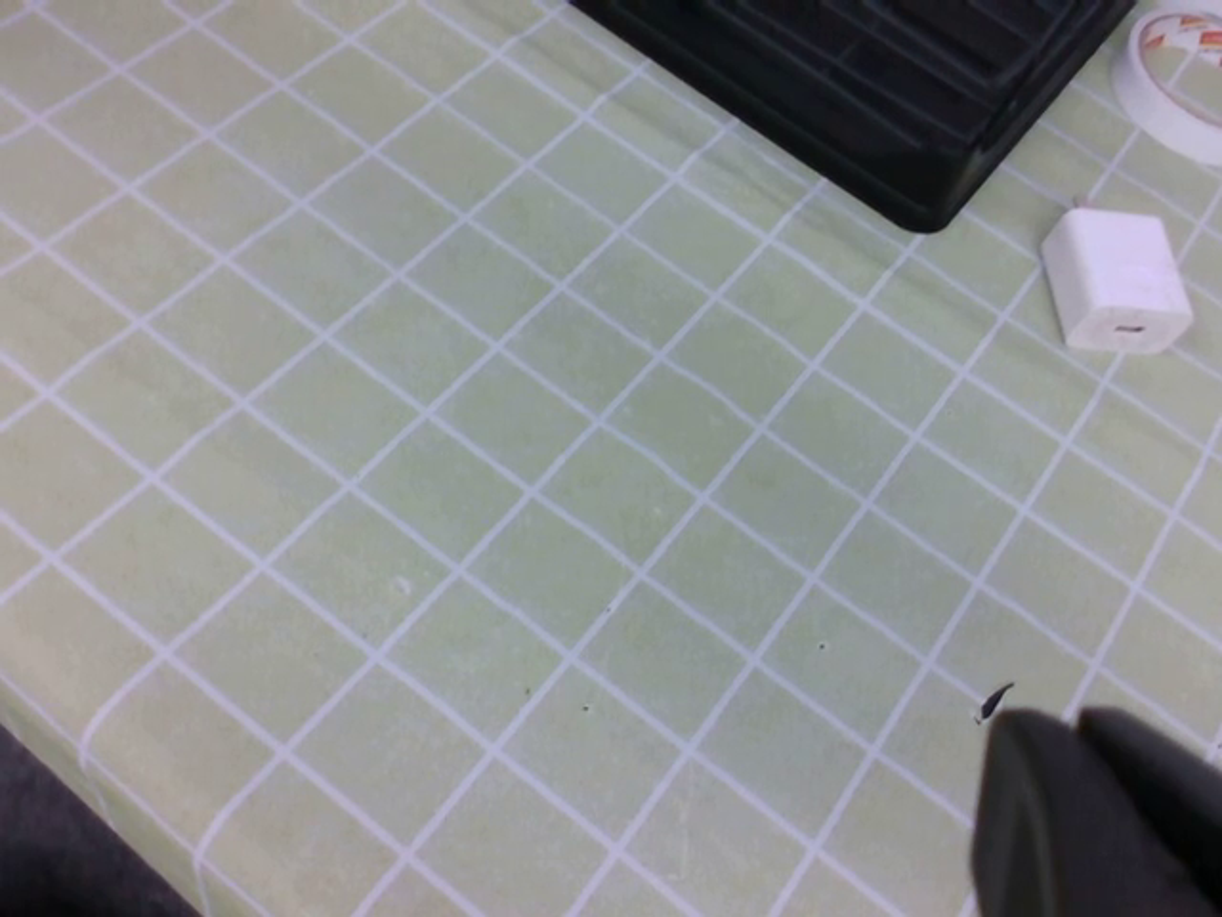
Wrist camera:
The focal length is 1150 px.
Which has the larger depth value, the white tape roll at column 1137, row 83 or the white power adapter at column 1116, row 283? The white tape roll, it's more distant.
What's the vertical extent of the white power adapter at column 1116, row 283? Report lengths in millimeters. Its top is 27 millimetres up.
